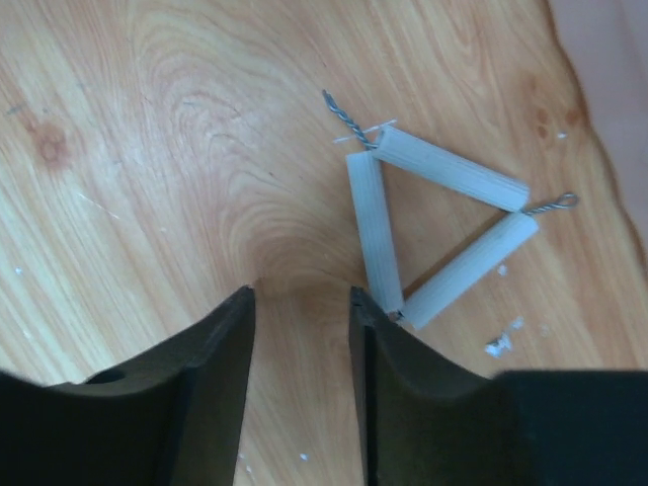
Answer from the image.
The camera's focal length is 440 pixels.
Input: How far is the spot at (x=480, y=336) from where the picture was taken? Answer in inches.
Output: About 6.4 inches.
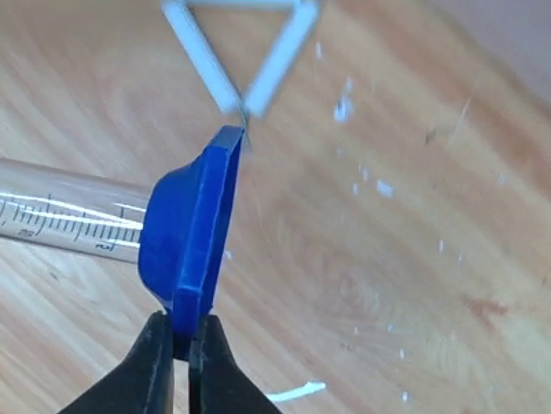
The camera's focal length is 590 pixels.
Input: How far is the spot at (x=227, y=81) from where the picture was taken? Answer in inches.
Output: About 10.7 inches.
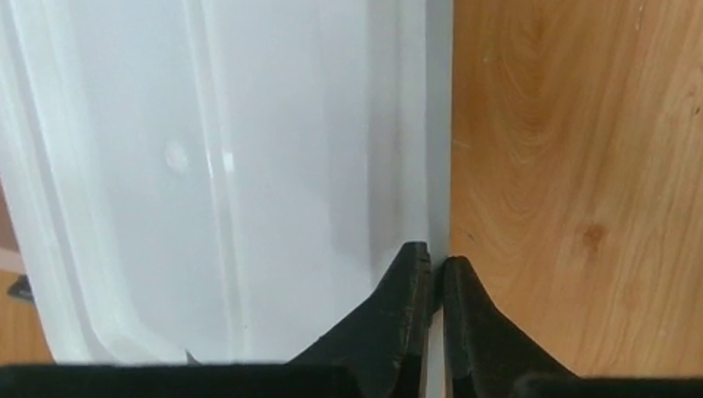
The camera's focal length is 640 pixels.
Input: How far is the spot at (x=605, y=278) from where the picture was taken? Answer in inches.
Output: About 14.9 inches.
